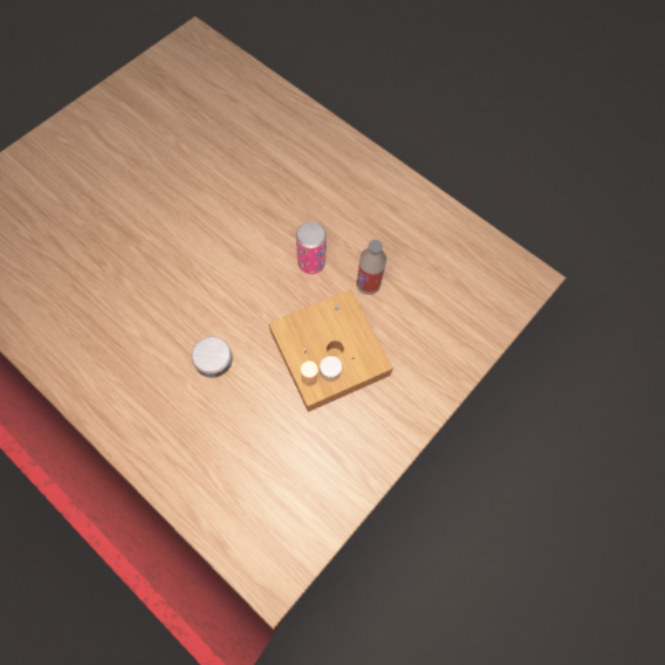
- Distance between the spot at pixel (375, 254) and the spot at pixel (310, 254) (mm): 152 mm
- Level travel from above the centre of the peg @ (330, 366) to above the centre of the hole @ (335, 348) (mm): 53 mm
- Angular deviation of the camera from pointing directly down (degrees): 24°
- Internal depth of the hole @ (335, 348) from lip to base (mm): 45 mm
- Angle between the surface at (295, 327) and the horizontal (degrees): 0°
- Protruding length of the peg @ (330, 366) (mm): 33 mm
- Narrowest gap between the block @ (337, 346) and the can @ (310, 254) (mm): 89 mm
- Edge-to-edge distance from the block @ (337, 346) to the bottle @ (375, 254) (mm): 31 mm
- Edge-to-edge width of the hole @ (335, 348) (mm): 37 mm
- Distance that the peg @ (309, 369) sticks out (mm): 59 mm
